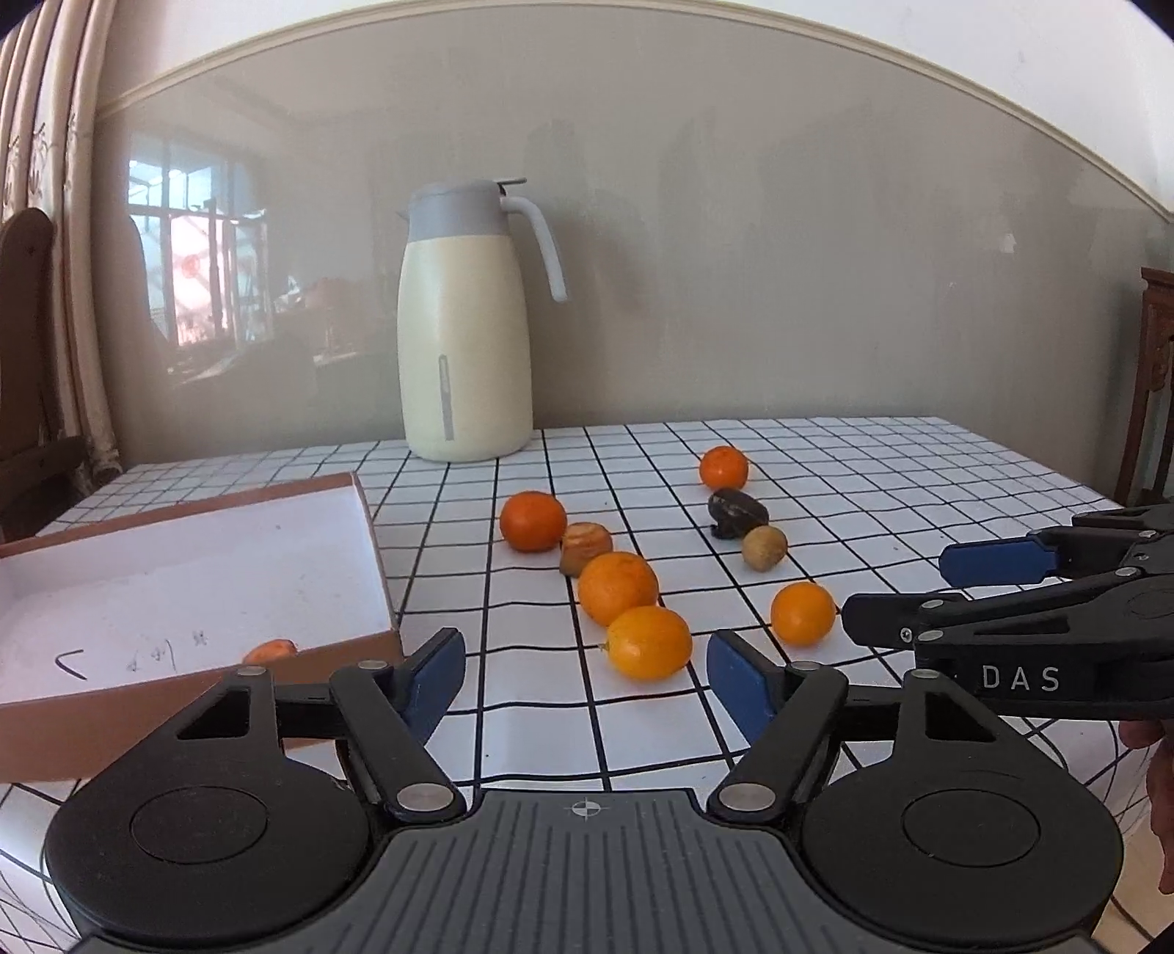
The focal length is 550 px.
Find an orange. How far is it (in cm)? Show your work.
Pixel: (617, 581)
Edges: (580, 602), (651, 567)
Apparent size = sqrt((651 - 580)**2 + (602 - 567)**2) = 79 px
Physical size ~ 3.9 cm
Depth = focal length * physical size / apparent size = 550 * 3.9 / 79 = 27.2 cm
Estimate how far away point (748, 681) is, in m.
0.111
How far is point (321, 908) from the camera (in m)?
0.039
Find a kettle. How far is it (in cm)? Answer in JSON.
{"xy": [462, 329], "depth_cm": 47.2}
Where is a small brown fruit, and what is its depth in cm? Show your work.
Pixel: (585, 541)
Edges: (560, 560), (604, 528)
Apparent size = sqrt((604 - 560)**2 + (560 - 528)**2) = 54 px
Physical size ~ 3.3 cm
Depth = focal length * physical size / apparent size = 550 * 3.3 / 54 = 33.6 cm
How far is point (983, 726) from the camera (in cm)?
6.7
